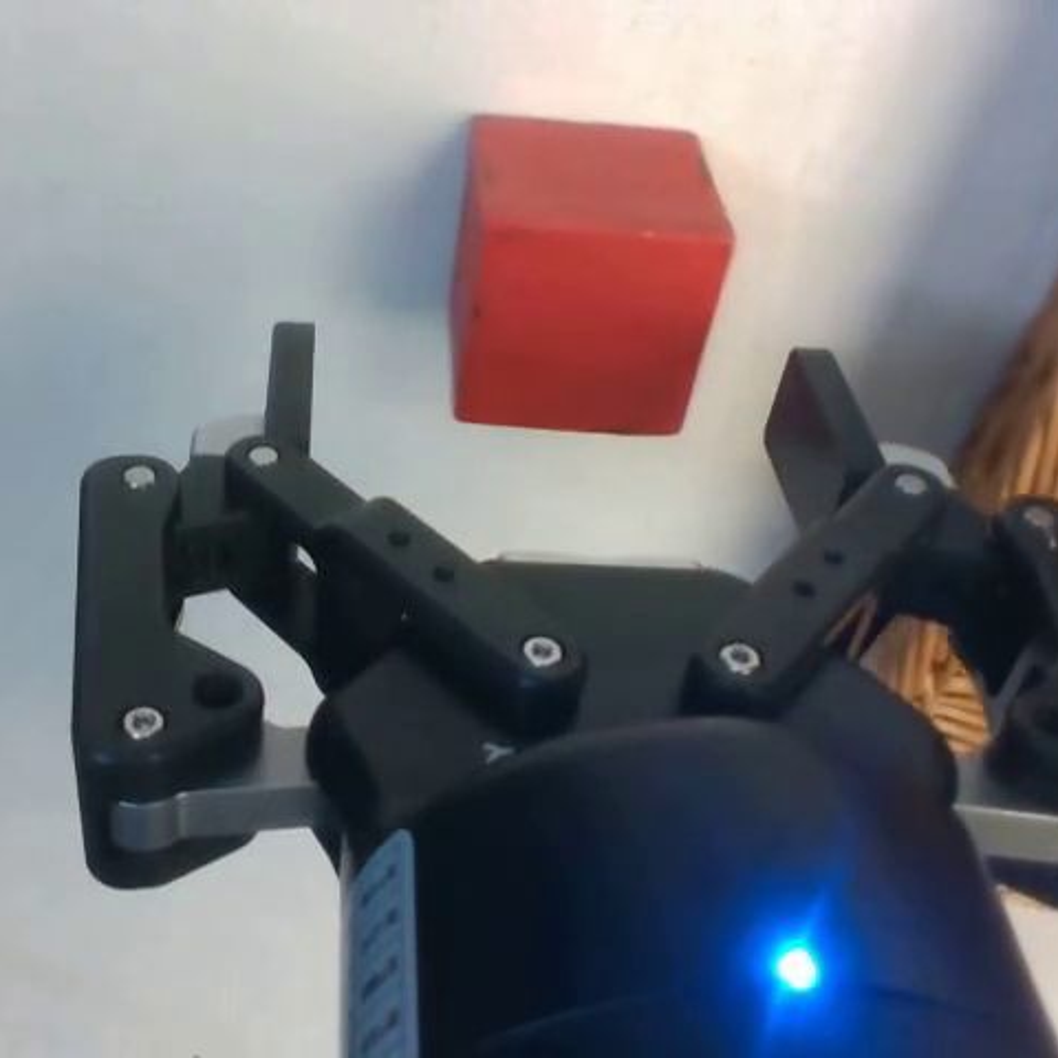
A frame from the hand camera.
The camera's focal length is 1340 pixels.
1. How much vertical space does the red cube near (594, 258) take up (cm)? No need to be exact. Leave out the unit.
5
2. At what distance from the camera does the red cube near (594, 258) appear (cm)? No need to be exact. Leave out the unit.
26
